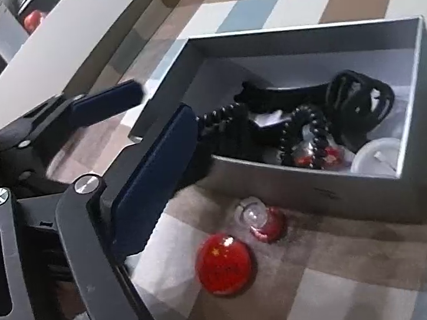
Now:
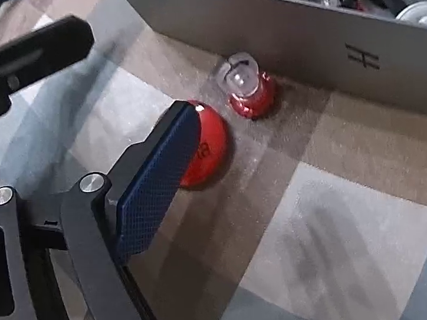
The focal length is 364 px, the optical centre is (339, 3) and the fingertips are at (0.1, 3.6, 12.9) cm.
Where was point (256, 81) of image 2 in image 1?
[265, 215]
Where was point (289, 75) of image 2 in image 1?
[291, 207]
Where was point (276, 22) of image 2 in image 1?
[265, 179]
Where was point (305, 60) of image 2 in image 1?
[298, 198]
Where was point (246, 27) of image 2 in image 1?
[249, 182]
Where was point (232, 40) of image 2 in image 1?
[243, 189]
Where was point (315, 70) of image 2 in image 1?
[307, 202]
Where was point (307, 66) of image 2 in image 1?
[301, 200]
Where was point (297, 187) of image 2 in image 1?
[306, 286]
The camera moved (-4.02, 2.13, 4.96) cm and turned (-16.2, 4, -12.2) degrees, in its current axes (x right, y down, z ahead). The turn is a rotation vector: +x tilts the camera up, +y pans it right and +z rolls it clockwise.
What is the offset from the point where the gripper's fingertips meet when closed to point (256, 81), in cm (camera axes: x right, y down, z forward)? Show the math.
Same point in image 1: (265, 215)
Lens distortion: too large to triangulate
Estimated depth ≈ 15.9 cm
Right of the camera ≈ -3.8 cm
Down from the camera ≈ 3.5 cm
Offset = (right, down, depth) − fingertips = (-3.8, 3.5, 15.9) − (0.1, 3.6, 12.9) = (-3.9, -0.1, 3.0) cm
Is that point where the fingertips would close? no
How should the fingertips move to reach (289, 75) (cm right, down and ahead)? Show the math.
Same point in image 1: (291, 207)
Lens distortion: too large to triangulate
Estimated depth ≈ 16.9 cm
Right of the camera = (x − centre x) × depth / focal length = (289 − 339) × 16.9 / 364 = -2.3 cm
Down from the camera = (y − centre y) × depth / focal length = (75 − 3) × 16.9 / 364 = 3.3 cm
Offset = (right, down, depth) − fingertips = (-2.3, 3.3, 16.9) − (0.1, 3.6, 12.9) = (-2.4, -0.3, 4.0) cm
Is that point where the fingertips would close? no
